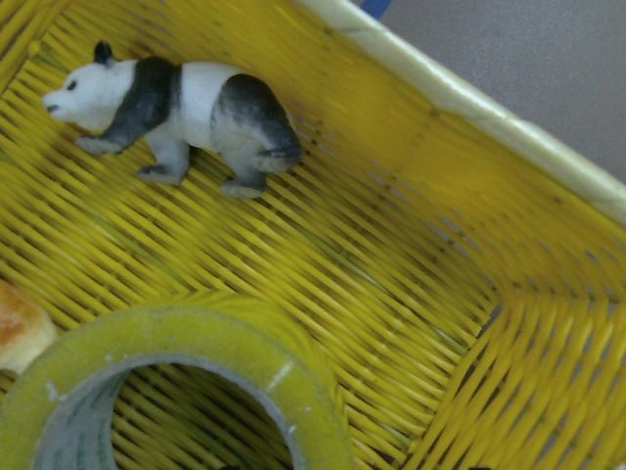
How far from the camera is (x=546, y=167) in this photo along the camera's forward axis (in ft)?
0.427

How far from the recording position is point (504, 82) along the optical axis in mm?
206

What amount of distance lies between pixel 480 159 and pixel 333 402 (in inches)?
3.70

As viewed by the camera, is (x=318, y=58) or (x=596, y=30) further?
(x=596, y=30)

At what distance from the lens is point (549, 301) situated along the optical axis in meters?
0.191

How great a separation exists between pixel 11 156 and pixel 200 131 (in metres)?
0.094

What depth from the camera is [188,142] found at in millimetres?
187

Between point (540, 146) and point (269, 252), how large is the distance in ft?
0.385

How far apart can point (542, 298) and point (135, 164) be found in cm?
18.8

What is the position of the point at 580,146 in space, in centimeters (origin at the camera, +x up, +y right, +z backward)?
(4.0, 12.3, -20.7)

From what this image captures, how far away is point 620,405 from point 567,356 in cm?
2.5

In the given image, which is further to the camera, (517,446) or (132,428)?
(132,428)

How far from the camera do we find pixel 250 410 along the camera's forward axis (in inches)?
7.85

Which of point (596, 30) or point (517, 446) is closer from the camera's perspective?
point (517, 446)

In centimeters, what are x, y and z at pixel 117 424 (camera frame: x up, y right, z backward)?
(-8.3, -8.5, -19.6)

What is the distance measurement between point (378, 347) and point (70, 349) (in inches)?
4.82

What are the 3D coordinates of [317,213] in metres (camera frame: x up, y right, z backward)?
(0.009, 0.002, -0.203)

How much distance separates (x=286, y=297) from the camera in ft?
0.661

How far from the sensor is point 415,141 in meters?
0.162

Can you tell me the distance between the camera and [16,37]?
7.58 inches

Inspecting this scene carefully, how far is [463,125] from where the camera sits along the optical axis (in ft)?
0.453

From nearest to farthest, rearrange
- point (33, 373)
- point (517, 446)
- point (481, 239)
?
point (33, 373)
point (517, 446)
point (481, 239)

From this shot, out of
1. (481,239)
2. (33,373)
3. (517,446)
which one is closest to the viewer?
(33,373)
